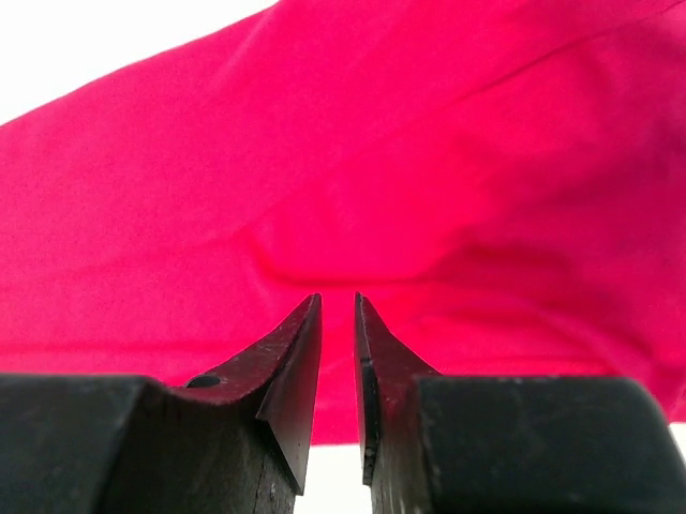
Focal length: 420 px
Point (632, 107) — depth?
16.4 centimeters
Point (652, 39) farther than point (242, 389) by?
8.4 centimeters
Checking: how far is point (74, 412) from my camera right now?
3.2 centimeters
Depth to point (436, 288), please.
20.6 centimeters
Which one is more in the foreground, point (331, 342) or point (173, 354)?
point (331, 342)
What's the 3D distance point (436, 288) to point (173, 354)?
17.0 centimeters
